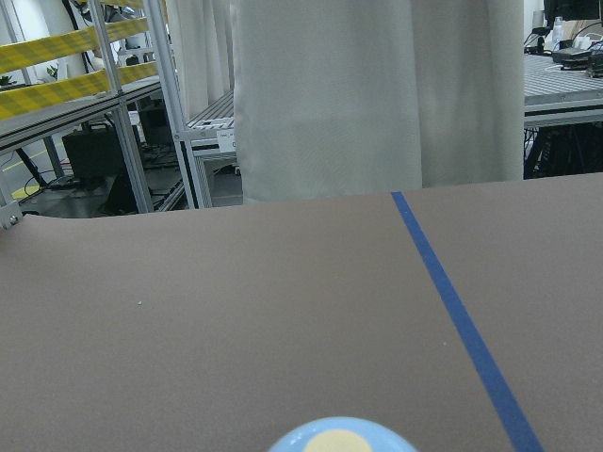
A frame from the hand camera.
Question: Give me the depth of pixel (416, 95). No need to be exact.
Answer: Approx. 901 mm

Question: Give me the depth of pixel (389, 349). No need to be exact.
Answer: Approx. 233 mm

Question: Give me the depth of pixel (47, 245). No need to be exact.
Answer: Approx. 424 mm

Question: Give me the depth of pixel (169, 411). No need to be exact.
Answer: Approx. 211 mm

